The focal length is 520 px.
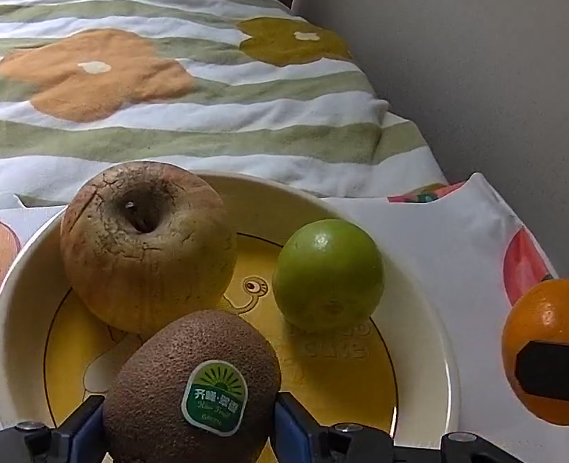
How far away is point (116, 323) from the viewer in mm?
201

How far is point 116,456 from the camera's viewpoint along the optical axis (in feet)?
0.405

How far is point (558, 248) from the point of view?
2.567 ft

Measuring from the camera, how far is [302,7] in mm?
1368

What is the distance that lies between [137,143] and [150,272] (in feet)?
1.602

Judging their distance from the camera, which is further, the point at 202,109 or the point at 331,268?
the point at 202,109

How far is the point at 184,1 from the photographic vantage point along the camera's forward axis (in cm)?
99.1

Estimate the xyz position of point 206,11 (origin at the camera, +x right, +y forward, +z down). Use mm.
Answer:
(-143, 989, -451)

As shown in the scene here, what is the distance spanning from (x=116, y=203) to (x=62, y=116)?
50.8cm

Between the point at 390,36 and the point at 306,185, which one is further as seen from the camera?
the point at 390,36

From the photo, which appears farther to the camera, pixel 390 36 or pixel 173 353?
pixel 390 36

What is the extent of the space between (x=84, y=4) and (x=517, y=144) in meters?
0.825

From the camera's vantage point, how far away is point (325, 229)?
0.240m

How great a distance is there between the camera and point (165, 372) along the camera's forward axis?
13.0 centimetres

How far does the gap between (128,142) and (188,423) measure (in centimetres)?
56.3

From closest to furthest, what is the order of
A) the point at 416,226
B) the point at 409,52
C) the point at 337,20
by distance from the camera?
the point at 416,226, the point at 409,52, the point at 337,20

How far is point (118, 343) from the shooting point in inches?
8.63

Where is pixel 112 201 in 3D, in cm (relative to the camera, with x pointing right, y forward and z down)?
(-6.7, 19.6, -1.2)

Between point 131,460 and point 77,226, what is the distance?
0.334ft

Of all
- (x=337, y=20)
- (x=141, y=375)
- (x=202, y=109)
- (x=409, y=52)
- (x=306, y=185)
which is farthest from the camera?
(x=337, y=20)

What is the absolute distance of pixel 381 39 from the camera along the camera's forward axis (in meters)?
1.117

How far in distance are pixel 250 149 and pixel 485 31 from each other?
0.526m

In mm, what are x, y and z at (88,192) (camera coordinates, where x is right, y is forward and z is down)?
(-78, 200, -17)
